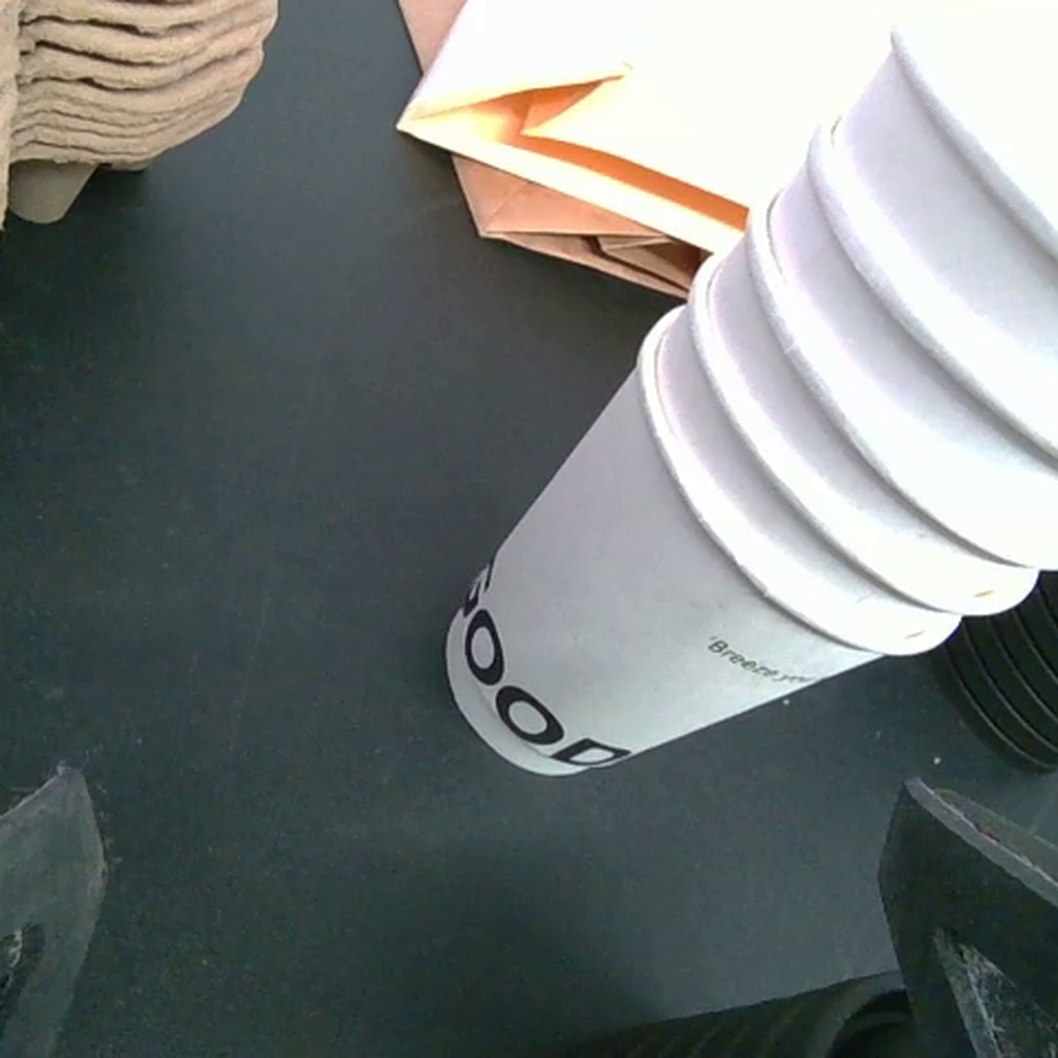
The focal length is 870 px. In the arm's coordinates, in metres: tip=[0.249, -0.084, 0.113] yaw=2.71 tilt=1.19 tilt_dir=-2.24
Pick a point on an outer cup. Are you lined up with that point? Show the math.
Outer cup: pixel (732, 362)
Spot straight below the gripper: (215, 1001)
Error right in the image ~ 0.033 m
Error up in the image ~ 0.080 m
Image right, in the arm's axes = (cos(yaw), sin(yaw)) = (cos(2.71), sin(2.71)) = (-0.908, 0.418)
Image up, in the arm's axes = (-sin(yaw), cos(yaw)) = (-0.418, -0.908)
Move = error right * image right + error up * image up = 0.033 * (-0.908, 0.418) + 0.080 * (-0.418, -0.908) = (-0.063, -0.059) m
Goal = tip + move = (0.249, -0.084) + (-0.063, -0.059) = (0.186, -0.143) m
Distance to move = sqrt((-0.063)**2 + (-0.059)**2) = 0.086 m
Lined up (within 0.02 m)? 0.086 >= 0.02, so no
